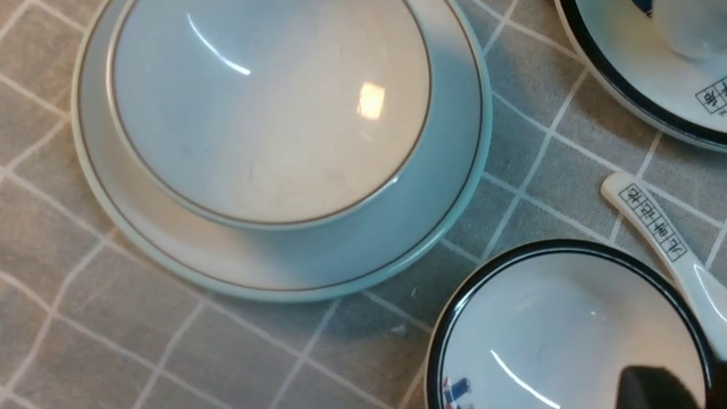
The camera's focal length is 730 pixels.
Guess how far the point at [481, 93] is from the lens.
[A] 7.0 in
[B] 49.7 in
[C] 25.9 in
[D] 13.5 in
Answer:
[D]
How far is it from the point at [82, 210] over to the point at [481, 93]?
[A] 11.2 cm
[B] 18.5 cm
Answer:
[B]
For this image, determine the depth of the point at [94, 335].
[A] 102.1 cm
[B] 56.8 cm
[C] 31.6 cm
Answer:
[C]
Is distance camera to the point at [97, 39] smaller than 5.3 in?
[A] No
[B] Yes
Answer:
[A]
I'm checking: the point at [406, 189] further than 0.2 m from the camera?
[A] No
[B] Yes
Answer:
[B]
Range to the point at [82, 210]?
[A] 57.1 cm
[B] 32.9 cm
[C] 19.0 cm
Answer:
[B]
